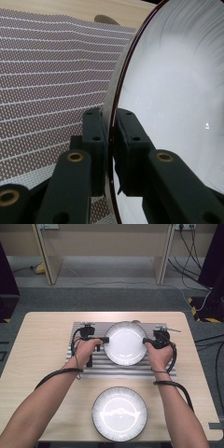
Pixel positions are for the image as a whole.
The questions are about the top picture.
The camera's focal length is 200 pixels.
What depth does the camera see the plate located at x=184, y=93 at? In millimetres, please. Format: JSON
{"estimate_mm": 184}
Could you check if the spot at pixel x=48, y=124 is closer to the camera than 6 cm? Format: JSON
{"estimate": false}
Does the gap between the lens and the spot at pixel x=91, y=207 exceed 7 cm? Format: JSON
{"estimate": true}
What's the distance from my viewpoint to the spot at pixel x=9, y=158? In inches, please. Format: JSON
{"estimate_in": 4.8}
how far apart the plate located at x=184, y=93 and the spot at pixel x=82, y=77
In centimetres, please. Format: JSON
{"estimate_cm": 9.3}
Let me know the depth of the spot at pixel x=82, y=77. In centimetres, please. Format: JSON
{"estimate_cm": 19.5}
